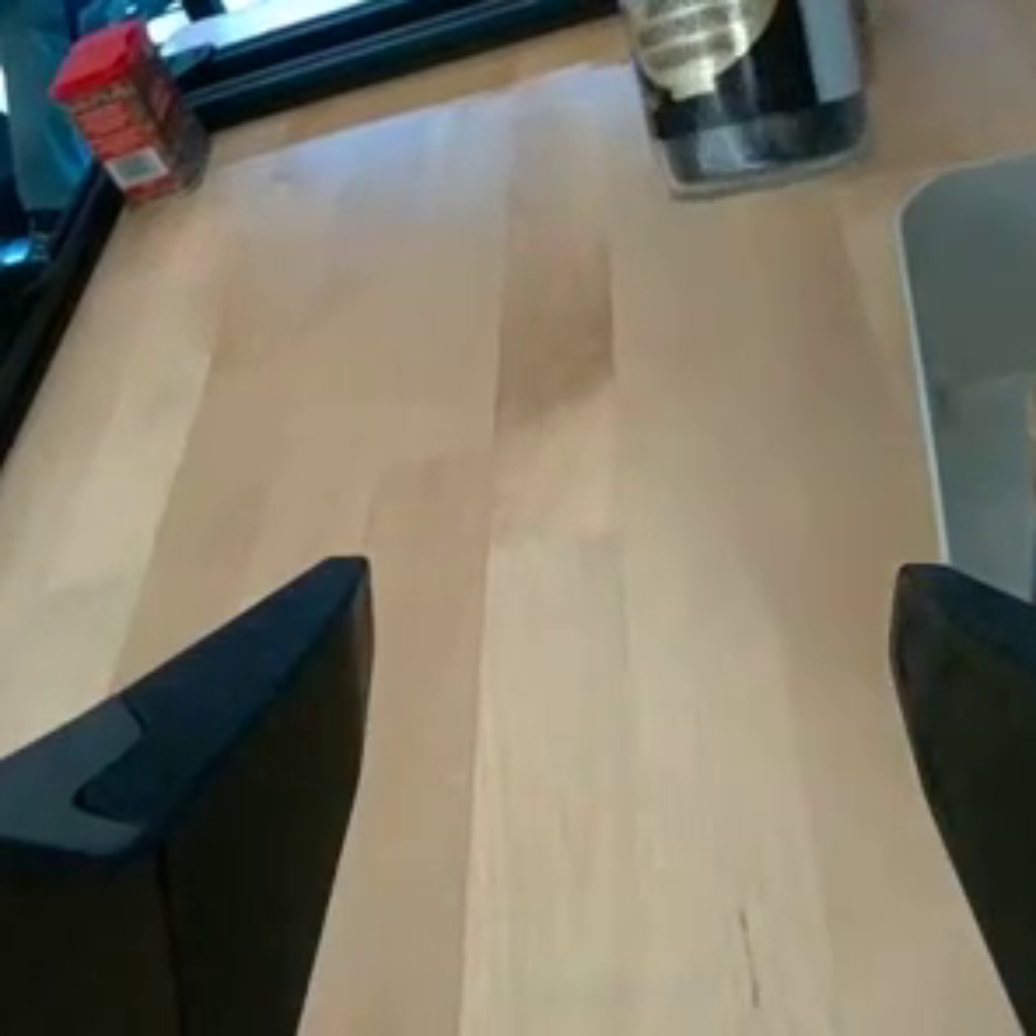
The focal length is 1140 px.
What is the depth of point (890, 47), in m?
0.514
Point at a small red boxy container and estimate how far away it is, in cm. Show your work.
Position in the image: (145, 131)
Edge pixels: (84, 36), (174, 190)
Size in the image = √((174 - 84)² + (190 - 36)²) = 178 px
True size ≈ 9.7 cm
Distance = focal length · true size / size in the image = 1140 · 9.7 / 178 = 62.1 cm
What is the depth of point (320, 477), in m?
0.440
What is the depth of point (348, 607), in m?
0.095
